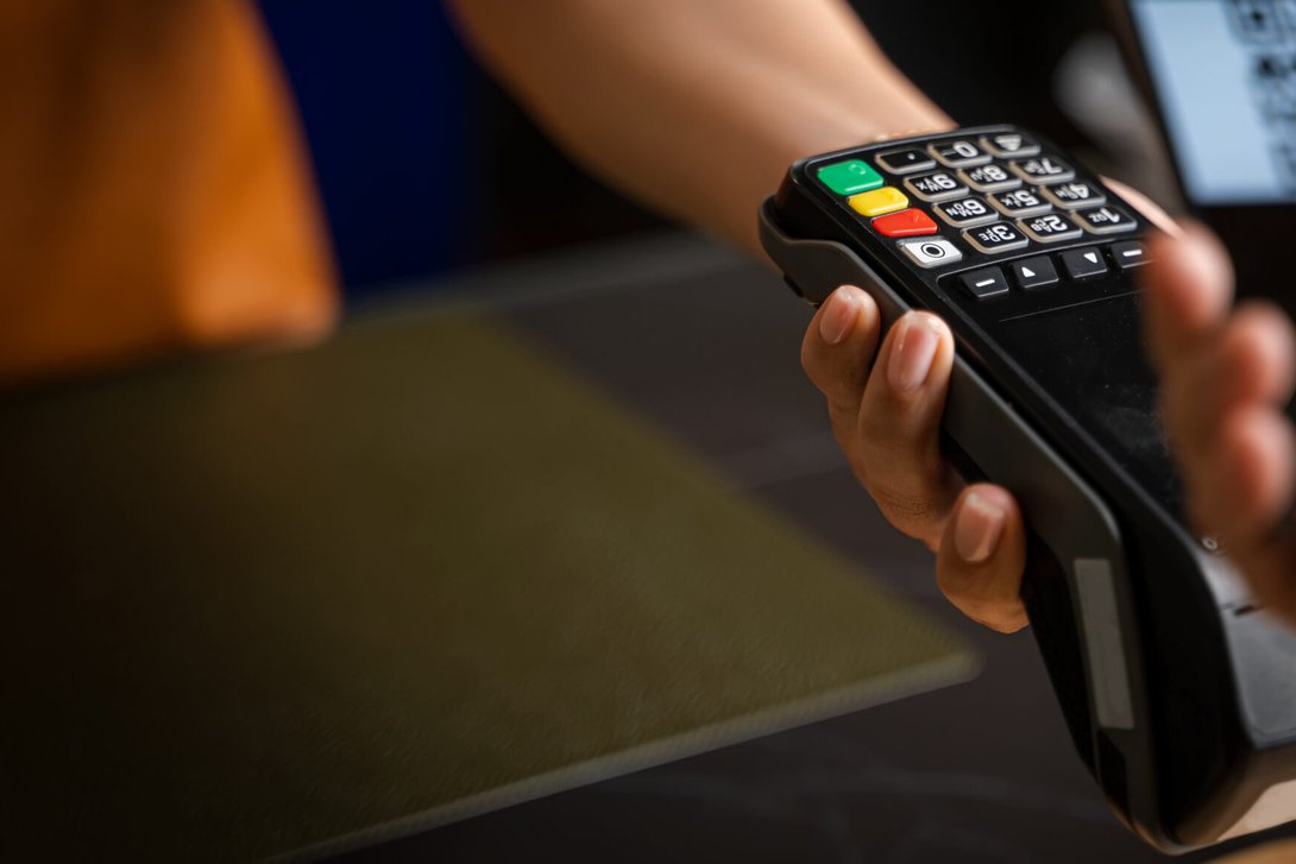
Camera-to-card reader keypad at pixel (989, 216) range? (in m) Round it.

~0.61 m

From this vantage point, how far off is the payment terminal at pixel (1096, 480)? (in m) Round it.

~0.52 m

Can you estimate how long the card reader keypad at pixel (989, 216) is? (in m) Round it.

~0.08 m

